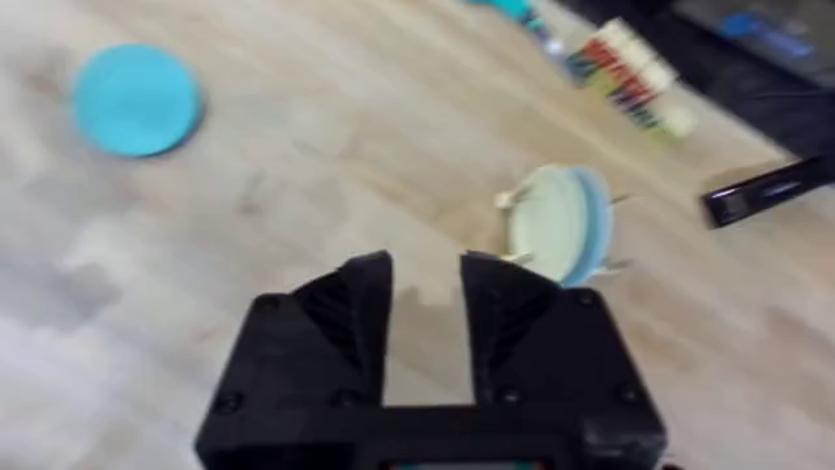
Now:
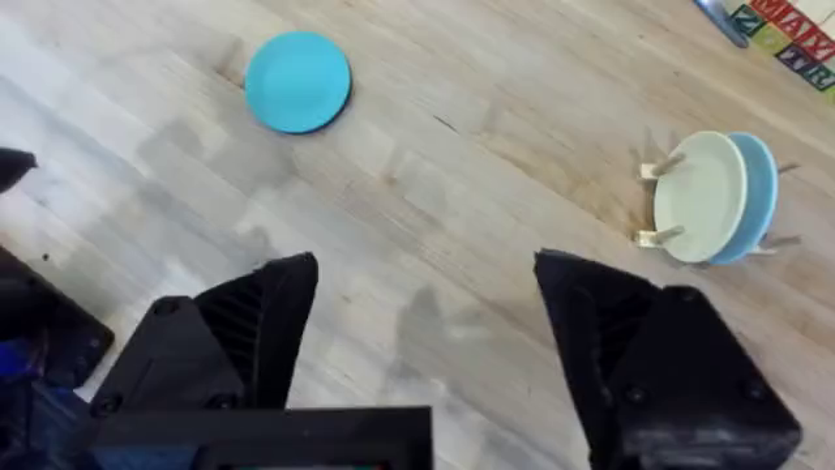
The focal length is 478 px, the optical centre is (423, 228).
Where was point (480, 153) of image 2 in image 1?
[344, 180]
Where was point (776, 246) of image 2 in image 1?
[617, 268]
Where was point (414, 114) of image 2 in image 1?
[273, 138]
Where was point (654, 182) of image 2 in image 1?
[509, 210]
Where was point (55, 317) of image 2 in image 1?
out of view
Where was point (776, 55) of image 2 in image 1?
[607, 97]
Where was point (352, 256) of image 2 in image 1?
[204, 292]
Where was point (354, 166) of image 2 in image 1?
[205, 193]
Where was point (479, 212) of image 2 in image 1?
[343, 240]
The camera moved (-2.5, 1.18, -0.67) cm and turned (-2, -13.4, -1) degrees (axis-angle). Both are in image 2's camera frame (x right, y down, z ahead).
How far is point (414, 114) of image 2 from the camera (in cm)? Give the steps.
Match in image 1: (273, 138)
Lens distortion: small
With the camera's turn undone = (273, 138) rotated by (2, 13.4, 1) degrees = (390, 123)
Parallax in x = 390 - 414 = -24 px
Pixels from centre = 390 - 423 = -33 px
Depth = (focal length × move right - pixels from centre × move ahead) / parallax = (478 × (-2.5) - (-33) × (-0.67)) / (-24) = (-1195 - 22.11) / (-24) = -1217.11 / (-24) = 50.7 cm
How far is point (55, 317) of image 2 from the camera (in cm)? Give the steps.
Match in image 1: out of view, so can't triangulate
Depth ≈ 49.5 cm
